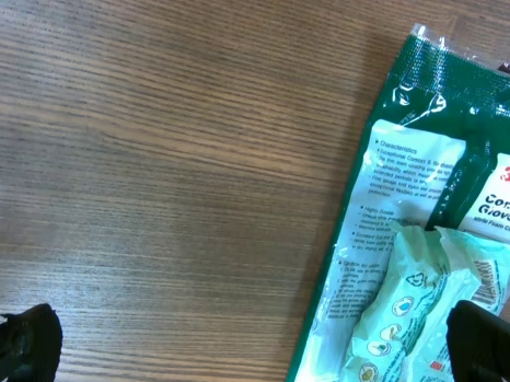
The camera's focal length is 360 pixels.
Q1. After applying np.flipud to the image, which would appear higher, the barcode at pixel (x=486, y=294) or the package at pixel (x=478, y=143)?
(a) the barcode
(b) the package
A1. a

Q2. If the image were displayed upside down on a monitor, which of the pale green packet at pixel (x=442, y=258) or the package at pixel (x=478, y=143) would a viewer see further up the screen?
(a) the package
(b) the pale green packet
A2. b

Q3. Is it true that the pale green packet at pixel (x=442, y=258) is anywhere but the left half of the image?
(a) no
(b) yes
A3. b

